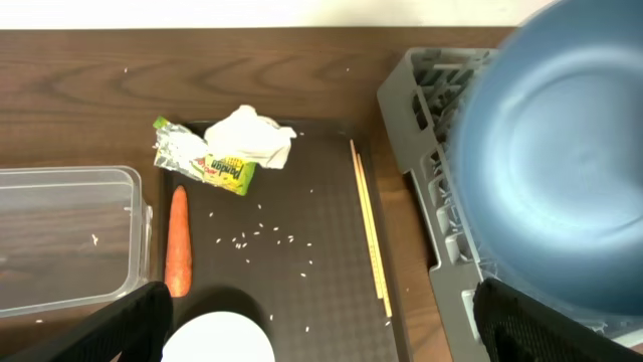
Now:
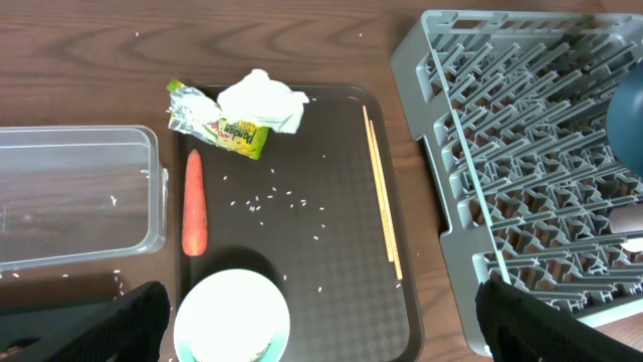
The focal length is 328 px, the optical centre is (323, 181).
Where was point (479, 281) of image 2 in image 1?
[469, 318]
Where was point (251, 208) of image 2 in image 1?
[237, 245]
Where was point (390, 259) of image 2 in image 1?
[379, 296]
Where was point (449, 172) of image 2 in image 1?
[436, 206]
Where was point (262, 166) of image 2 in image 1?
[249, 202]
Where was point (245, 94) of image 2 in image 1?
[233, 130]
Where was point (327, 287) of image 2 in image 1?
[314, 326]
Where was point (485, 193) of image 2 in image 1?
[472, 228]
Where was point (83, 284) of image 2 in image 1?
[58, 329]
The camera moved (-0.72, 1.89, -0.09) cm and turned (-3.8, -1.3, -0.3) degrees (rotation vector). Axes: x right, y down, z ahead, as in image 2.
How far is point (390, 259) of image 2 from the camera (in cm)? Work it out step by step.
Same point in image 1: (379, 296)
Lens distortion: small
With the camera's turn undone = (379, 296) rotated by (3.8, 1.3, 0.3) degrees = (385, 273)
Shift in y = 273 - 259 = 14 px
Pixels from centre = 273 - 181 = 92 px
Depth = (focal length · move down - pixels from centre · move ahead) / shift = (328 · 1.89 - 92 · (-0.09)) / 14 = (619.92 - (-8.28)) / 14 = 628.2 / 14 = 44.9 cm
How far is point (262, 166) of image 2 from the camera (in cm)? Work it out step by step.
Same point in image 1: (249, 202)
Lens distortion: small
With the camera's turn undone = (249, 202) rotated by (3.8, 1.3, 0.3) degrees = (257, 180)
Shift in y = 180 - 166 = 14 px
Pixels from centre = 180 - 181 = -1 px
Depth = (focal length · move down - pixels from centre · move ahead) / shift = (328 · 1.89 - (-1) · (-0.09)) / 14 = (619.92 - 0.09) / 14 = 619.83 / 14 = 44.3 cm
